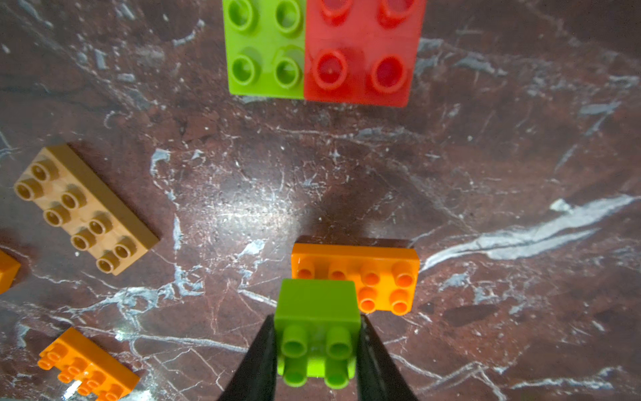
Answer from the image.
Question: What is the fingertip distance to the lego at (58, 182)? Use a full sentence.
Answer: Measured from the fingertips, the lego at (58, 182) is 5.5 inches away.

Question: sideways and vertical correction to aim the gripper at the lime brick at (317, 318)? Use a full sentence.
Answer: The gripper is lined up with the lime brick at (317, 318) once it moves 0.0 inches right and 0.5 inches up.

Question: What offset, measured in the gripper's frame, separates the fingertips from the orange oblong brick at (83, 362)? Use a full sentence.
Answer: Reaching the orange oblong brick at (83, 362) means the fingers travel 6.7 inches left, 3.4 inches down and 1.3 inches forward.

